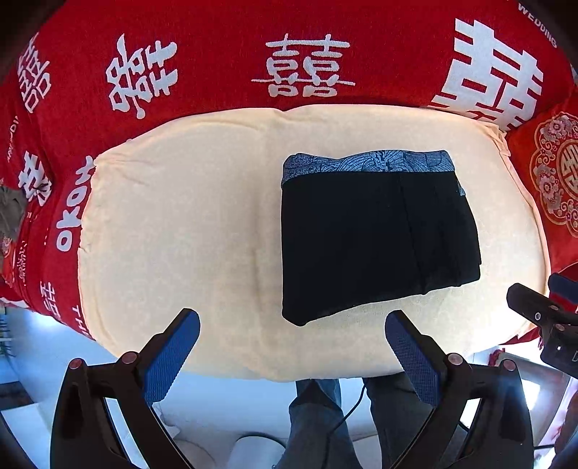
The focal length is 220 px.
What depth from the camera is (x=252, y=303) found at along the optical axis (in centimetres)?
32.1

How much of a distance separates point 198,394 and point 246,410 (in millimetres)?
227

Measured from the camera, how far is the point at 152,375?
0.06 m

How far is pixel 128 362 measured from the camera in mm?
60

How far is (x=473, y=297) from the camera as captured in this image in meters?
0.28

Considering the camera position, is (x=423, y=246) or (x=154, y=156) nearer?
(x=423, y=246)

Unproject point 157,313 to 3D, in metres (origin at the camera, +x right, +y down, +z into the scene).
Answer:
(-0.234, 0.120, 0.329)

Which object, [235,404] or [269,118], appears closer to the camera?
[269,118]

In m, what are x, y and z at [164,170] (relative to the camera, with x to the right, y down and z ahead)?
(-0.260, -0.155, 0.389)

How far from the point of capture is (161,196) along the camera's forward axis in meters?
0.37

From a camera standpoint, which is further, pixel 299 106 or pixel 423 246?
pixel 299 106

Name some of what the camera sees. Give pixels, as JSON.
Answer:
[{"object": "red blanket", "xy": [202, 54]}]

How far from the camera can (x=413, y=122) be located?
0.36m

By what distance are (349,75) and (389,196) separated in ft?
0.88

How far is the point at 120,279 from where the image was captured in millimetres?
343

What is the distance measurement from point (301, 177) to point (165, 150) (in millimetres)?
330

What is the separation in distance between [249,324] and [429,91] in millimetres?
576

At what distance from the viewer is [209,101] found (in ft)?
1.27
